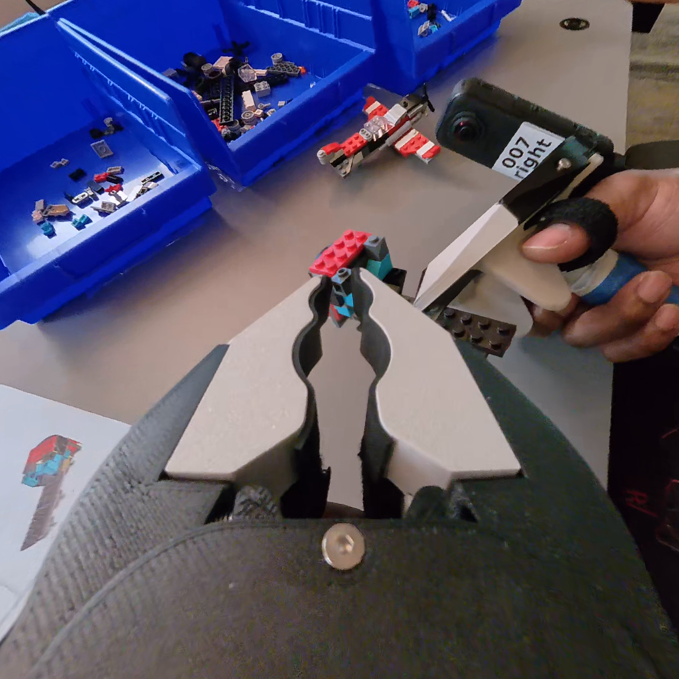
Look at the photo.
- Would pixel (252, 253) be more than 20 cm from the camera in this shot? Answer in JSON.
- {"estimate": true}
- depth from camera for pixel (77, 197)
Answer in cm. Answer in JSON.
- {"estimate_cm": 35.8}
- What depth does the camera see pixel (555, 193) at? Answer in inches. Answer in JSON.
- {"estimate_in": 6.6}
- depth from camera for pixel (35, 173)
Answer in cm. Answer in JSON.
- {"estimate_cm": 39.6}
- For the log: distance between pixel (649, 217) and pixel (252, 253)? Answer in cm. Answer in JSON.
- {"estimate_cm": 27.6}
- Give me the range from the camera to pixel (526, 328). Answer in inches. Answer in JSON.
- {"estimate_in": 7.7}
